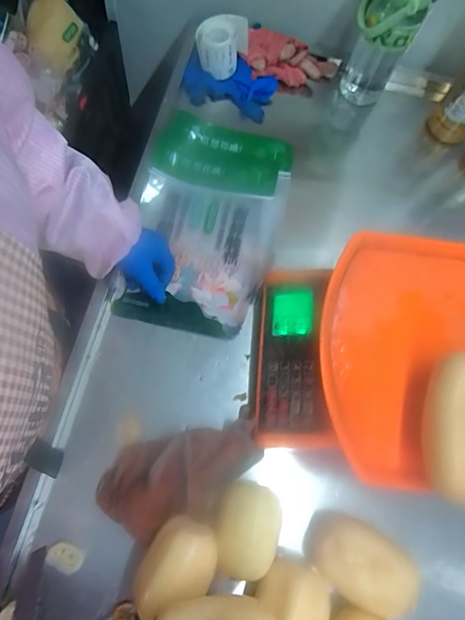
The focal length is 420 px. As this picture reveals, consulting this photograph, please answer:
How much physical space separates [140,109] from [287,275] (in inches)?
24.83

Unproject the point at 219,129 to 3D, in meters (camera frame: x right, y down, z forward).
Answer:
(-0.024, -0.303, 0.696)

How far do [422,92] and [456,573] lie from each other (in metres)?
0.774

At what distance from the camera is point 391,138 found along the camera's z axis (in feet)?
2.585

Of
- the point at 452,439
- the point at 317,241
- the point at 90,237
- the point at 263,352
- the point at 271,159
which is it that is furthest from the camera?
the point at 317,241

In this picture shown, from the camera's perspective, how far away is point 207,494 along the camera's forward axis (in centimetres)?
50.2

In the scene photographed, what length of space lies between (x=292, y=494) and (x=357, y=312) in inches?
12.08

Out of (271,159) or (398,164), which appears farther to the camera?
(398,164)

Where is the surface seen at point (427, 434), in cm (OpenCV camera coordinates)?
(19.1, 12.3, 43.1)

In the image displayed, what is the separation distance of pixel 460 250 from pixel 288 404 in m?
0.285

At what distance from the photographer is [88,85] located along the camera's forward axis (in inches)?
30.99

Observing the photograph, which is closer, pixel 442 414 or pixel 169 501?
pixel 442 414

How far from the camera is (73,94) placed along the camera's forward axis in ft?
2.189

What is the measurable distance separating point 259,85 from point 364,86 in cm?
18.3

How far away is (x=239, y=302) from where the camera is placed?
0.598 meters

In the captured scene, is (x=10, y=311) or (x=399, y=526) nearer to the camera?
(x=10, y=311)

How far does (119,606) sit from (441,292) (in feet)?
1.731

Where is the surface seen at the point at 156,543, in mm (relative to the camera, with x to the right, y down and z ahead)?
(-83, 251, 450)

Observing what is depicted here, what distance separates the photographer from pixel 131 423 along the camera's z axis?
54.6 cm

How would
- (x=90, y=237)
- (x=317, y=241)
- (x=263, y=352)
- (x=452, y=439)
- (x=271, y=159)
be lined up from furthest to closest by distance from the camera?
(x=317, y=241) → (x=271, y=159) → (x=263, y=352) → (x=90, y=237) → (x=452, y=439)

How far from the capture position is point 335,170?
0.954 metres

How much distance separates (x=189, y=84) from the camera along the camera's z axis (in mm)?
724

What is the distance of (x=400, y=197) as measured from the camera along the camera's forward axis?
91.5cm
